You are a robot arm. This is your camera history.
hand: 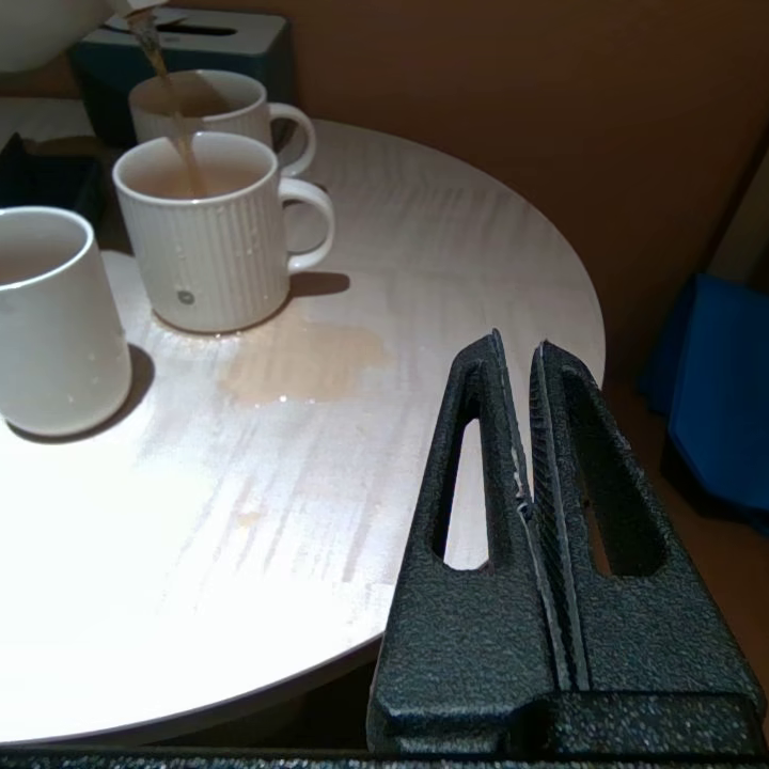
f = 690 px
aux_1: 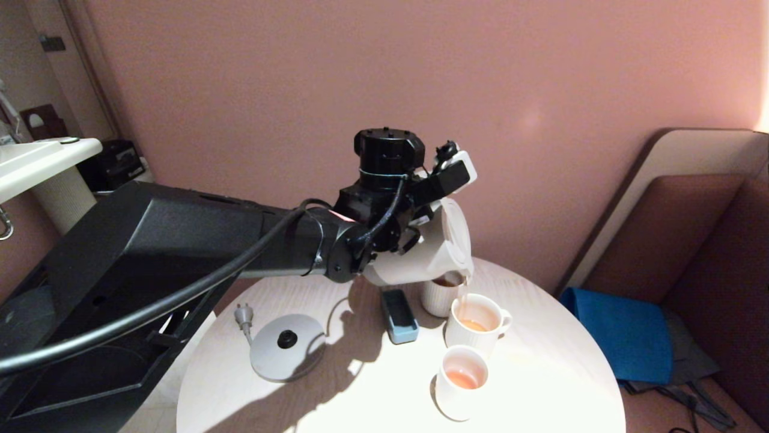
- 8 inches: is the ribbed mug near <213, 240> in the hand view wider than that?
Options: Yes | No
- No
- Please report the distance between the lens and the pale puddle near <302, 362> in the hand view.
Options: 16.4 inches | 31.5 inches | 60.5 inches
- 16.4 inches
